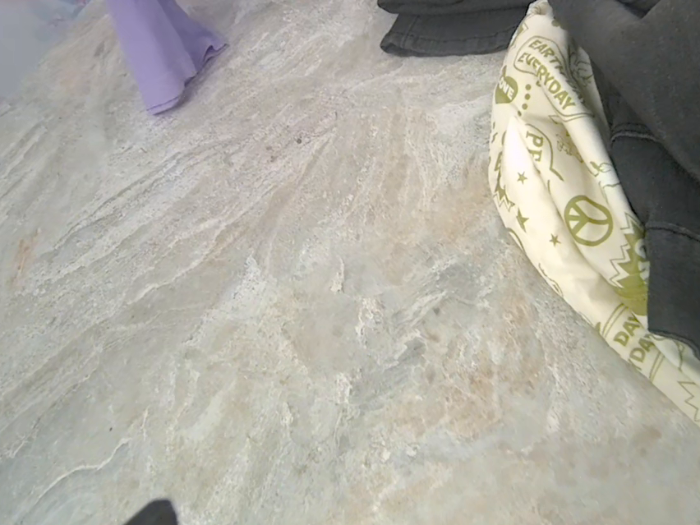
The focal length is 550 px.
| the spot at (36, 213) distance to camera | 57.7 cm |
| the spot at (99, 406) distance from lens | 44.6 cm |
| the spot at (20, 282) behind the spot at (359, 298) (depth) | 14.4 cm |
